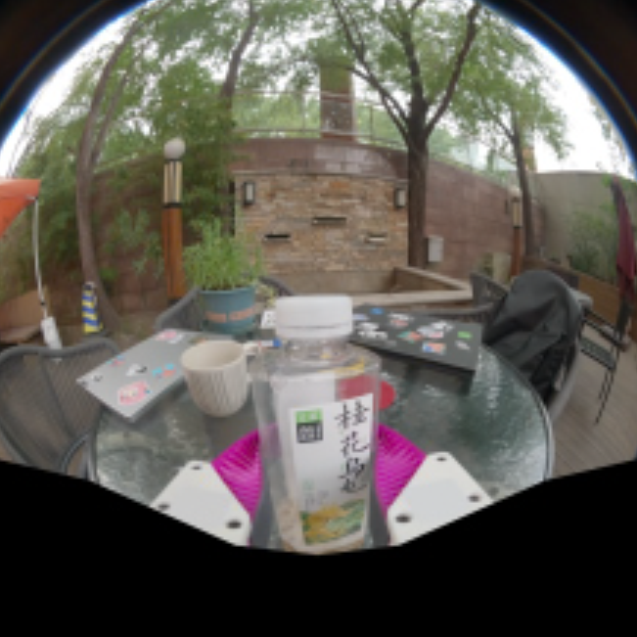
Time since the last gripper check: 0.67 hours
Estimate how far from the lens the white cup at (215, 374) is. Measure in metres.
0.28

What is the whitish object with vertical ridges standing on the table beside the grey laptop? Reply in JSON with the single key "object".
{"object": "cup"}

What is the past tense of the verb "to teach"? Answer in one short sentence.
The past tense of "to teach" is "taught".

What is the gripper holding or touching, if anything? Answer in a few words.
a clear plastic bottle

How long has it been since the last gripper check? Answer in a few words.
0.67 hours

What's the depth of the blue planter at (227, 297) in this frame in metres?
0.56

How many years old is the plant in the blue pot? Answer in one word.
Unknown

